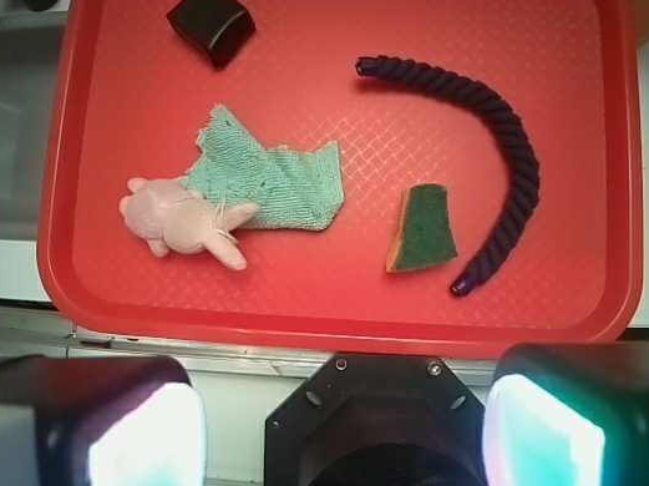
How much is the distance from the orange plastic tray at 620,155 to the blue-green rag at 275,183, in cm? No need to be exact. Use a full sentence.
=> The actual distance between the orange plastic tray at 620,155 and the blue-green rag at 275,183 is close to 25 centimeters.
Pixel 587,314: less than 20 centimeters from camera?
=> no
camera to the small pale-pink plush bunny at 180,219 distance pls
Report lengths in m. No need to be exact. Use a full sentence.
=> From the viewpoint of this photo, the small pale-pink plush bunny at 180,219 is 0.26 meters away.
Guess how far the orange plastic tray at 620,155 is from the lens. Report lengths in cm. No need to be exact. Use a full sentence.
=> The camera sees the orange plastic tray at 620,155 at a depth of 28 centimeters.
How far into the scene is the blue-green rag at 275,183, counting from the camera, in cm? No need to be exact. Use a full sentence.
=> In this image, the depth of the blue-green rag at 275,183 is roughly 27 centimeters.
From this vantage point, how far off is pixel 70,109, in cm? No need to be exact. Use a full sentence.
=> Pixel 70,109 lies at roughly 30 centimeters from the camera.
